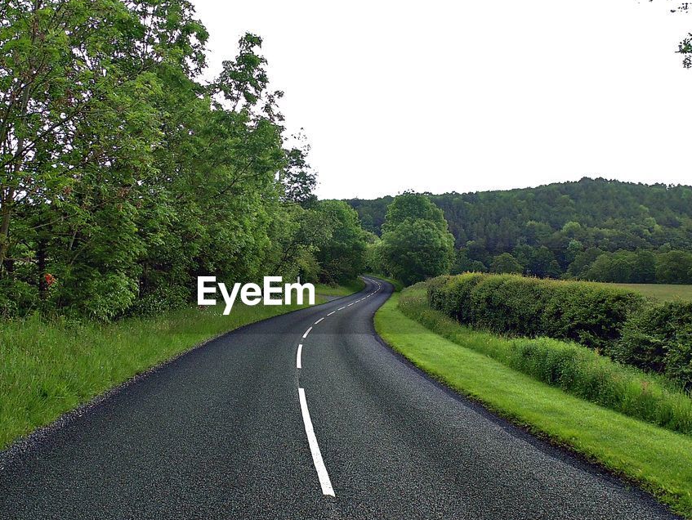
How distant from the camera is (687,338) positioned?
1057cm

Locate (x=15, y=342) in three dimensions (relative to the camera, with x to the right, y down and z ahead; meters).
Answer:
(-6.19, 1.55, 8.37)

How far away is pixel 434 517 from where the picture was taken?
4259 millimetres

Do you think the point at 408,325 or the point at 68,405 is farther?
the point at 408,325

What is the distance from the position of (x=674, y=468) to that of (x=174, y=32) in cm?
1983

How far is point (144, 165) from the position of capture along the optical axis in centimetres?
1112

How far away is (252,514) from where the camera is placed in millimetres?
4139

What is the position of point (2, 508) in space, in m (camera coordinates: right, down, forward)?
(-3.12, 2.26, 3.94)

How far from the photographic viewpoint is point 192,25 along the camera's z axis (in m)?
18.0

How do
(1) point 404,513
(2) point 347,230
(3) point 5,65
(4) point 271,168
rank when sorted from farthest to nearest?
(2) point 347,230 → (4) point 271,168 → (3) point 5,65 → (1) point 404,513

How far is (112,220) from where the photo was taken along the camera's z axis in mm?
12296

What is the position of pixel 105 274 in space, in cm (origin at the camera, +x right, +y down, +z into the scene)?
(-691, 44, 1307)

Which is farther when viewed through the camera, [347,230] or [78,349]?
[347,230]

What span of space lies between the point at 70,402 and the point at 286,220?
25617mm

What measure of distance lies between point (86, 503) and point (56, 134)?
8600mm

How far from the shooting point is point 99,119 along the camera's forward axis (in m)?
10.1

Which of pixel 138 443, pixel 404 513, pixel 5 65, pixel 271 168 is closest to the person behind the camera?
pixel 404 513

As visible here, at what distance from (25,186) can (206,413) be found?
20.4 feet

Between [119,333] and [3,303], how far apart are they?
288 cm

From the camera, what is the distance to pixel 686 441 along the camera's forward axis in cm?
693

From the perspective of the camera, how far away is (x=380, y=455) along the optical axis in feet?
19.4

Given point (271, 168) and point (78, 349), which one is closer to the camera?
point (78, 349)

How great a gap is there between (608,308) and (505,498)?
34.7 feet
